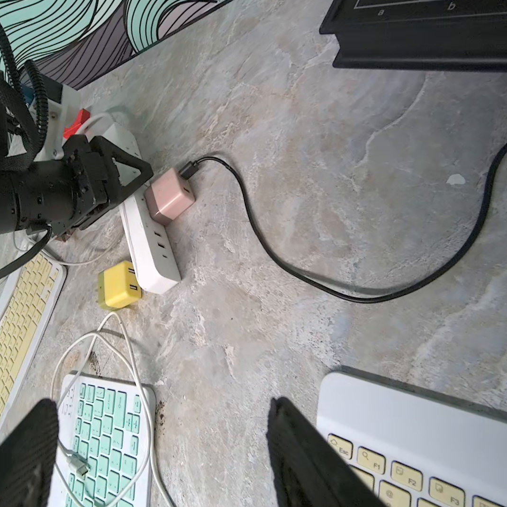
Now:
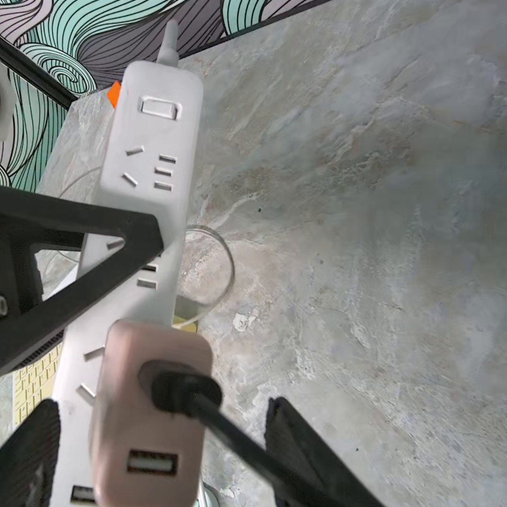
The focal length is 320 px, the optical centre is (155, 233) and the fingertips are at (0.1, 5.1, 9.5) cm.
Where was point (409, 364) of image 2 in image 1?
[255, 254]
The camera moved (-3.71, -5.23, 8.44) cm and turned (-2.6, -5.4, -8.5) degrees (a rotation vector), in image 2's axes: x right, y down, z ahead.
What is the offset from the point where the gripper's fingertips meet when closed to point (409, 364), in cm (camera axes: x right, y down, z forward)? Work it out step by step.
In image 1: (255, 254)
Lens distortion: small
Corrected for the turn = (255, 254) rotated by (2.6, 5.4, 8.5) degrees = (285, 257)
Parallax in x = 285 - 409 = -124 px
Pixels from centre = 285 - 155 = 130 px
Depth = (focal length * move right - pixels from centre * move ahead) / parallax = (320 * (-3.71) - 130 * 8.44) / (-124) = (-1187.2 - 1097.2) / (-124) = -2284.4 / (-124) = 18.4 cm
Right of the camera: about 14.6 cm
Down from the camera: about 7.1 cm
From the fingertips = (right, down, depth) - fingertips = (14.6, 7.1, 18.4) - (0.1, 5.1, 9.5) = (14.5, 2.0, 8.9) cm
If I closed now, would that point be between the fingertips? no
